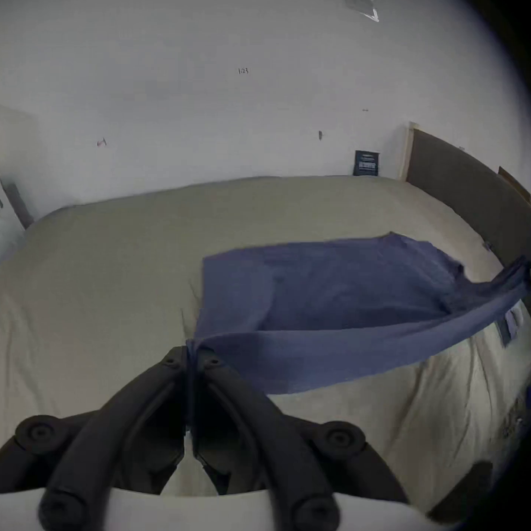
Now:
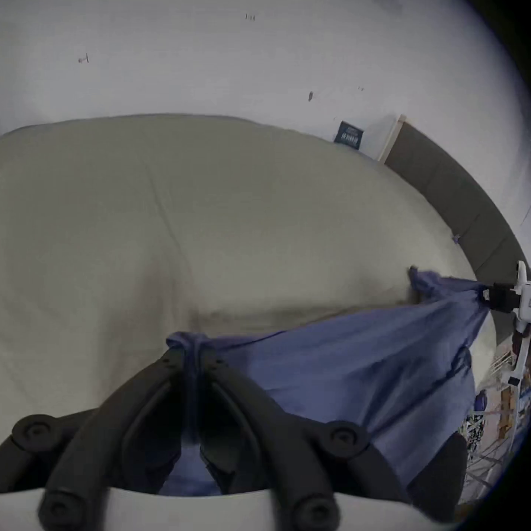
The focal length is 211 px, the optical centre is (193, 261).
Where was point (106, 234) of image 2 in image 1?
[148, 340]
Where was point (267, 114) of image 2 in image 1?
[283, 164]
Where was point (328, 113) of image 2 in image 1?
[340, 146]
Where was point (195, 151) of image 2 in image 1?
[218, 235]
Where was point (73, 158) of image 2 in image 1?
[110, 253]
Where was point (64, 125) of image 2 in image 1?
[97, 207]
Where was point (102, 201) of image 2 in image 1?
[141, 305]
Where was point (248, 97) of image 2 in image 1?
[261, 153]
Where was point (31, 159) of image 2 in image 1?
[72, 252]
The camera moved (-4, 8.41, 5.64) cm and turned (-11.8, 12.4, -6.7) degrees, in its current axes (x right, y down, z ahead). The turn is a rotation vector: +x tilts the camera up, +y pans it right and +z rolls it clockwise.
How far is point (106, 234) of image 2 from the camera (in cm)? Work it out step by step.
Match in image 1: (148, 340)
Lens distortion: too large to triangulate
Depth ≈ 26.4 cm
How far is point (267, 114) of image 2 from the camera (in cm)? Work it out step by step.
Match in image 1: (283, 164)
Lens distortion: too large to triangulate
Depth ≈ 73.5 cm
